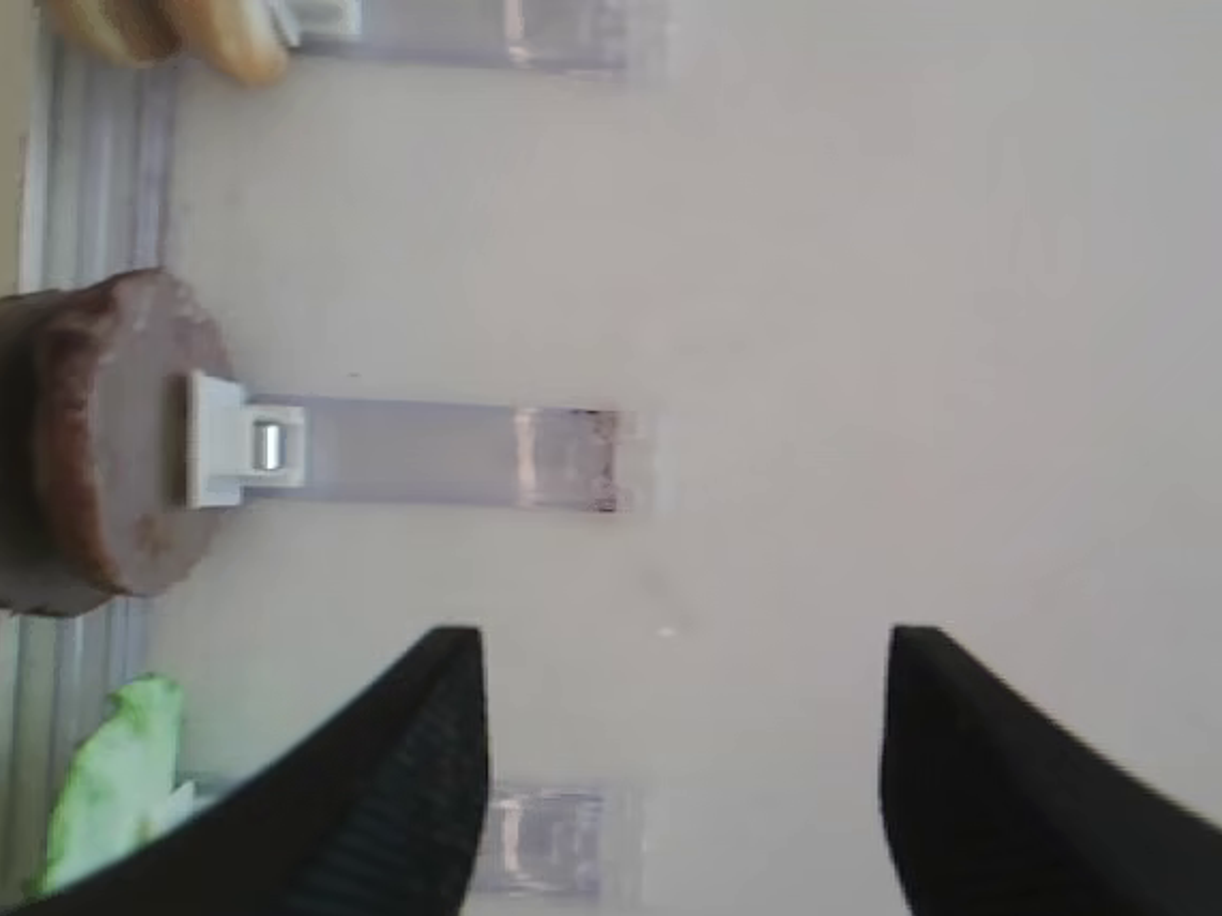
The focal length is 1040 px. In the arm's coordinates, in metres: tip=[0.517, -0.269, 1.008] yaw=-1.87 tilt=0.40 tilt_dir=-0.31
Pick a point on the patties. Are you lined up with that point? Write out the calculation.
Patties: at (114, 439)
Where the gripper would land: (676, 568)
Error right in the picture ~ -0.139 m
Error up in the picture ~ 0.037 m
Picture right, in the arm's axes = (cos(yaw), sin(yaw)) = (cos(-1.87), sin(-1.87)) = (-0.295, -0.956)
Picture up, in the arm's axes = (-sin(yaw), cos(yaw)) = (0.956, -0.295)
Move = error right * picture right + error up * picture up = -0.139 * (-0.295, -0.956) + 0.037 * (0.956, -0.295) = (0.076, 0.122) m
Goal = tip + move = (0.517, -0.269) + (0.076, 0.122) = (0.593, -0.147) m
Length of the move = sqrt(0.076**2 + 0.122**2) = 0.144 m
Lined up (within 0.02 m)? 0.144 >= 0.02, so no
